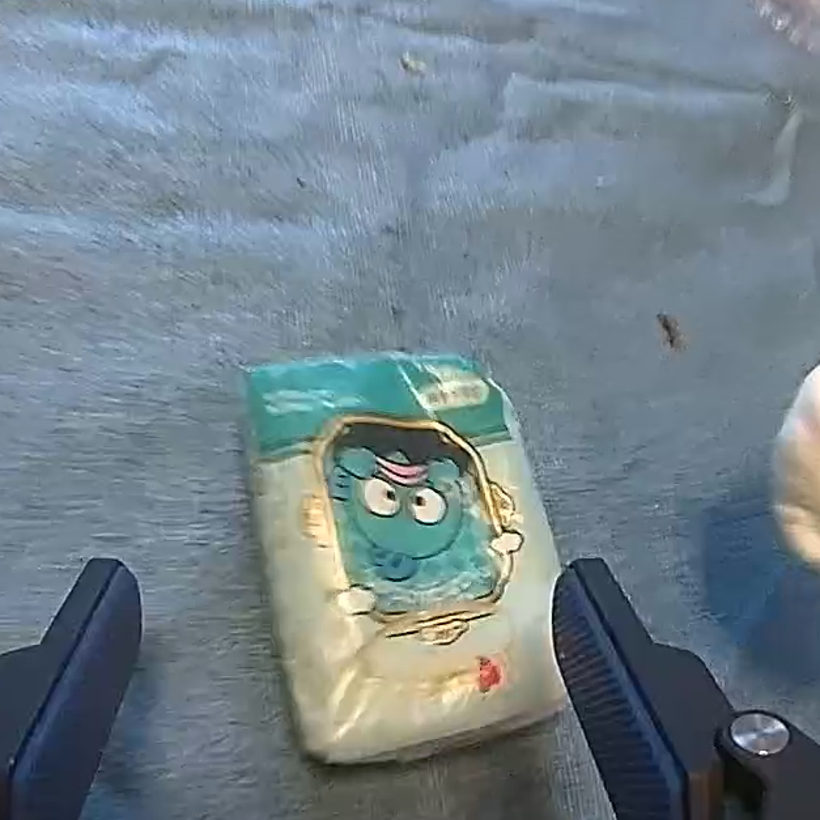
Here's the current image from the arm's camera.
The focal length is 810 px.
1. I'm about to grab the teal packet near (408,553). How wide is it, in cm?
Approximately 5.3 centimetres.
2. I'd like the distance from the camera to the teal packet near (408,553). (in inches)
That's 5.5 inches.
